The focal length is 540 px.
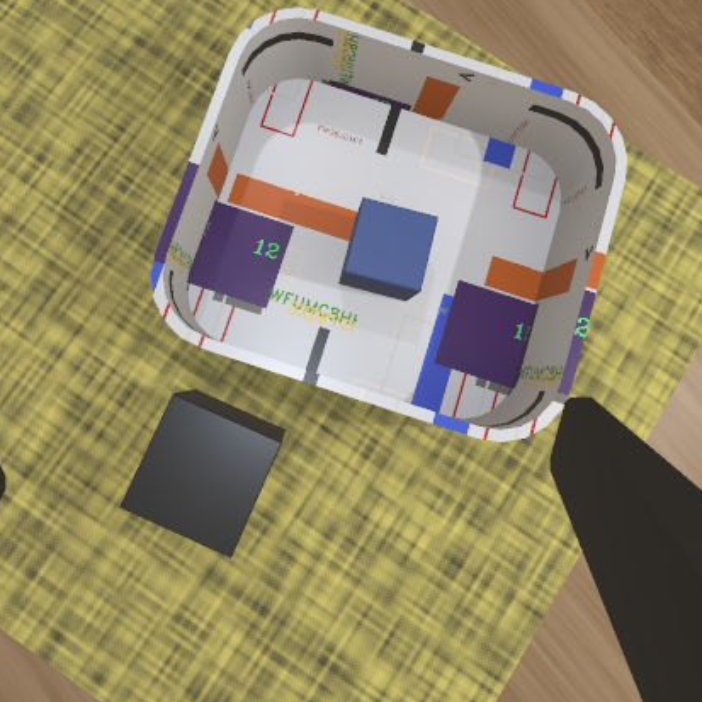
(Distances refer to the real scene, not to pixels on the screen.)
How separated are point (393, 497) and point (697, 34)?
5.156 feet

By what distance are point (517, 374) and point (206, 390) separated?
0.146m

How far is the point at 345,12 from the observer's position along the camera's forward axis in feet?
0.868

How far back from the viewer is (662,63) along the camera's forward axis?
4.239 ft

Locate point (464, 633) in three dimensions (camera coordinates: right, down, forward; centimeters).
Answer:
(5.0, 12.6, 26.0)

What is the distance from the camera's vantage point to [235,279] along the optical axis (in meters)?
0.252

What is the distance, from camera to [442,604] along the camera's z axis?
10.21 inches

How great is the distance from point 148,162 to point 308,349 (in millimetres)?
121

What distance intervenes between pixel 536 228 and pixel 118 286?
8.07 inches

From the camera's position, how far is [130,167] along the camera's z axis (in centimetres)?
25.2

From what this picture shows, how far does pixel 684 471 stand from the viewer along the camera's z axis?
0.273 meters

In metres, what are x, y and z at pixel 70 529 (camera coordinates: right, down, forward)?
(-0.128, 0.080, 0.245)

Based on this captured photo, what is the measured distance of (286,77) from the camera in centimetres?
25.5

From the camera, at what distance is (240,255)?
0.829 ft
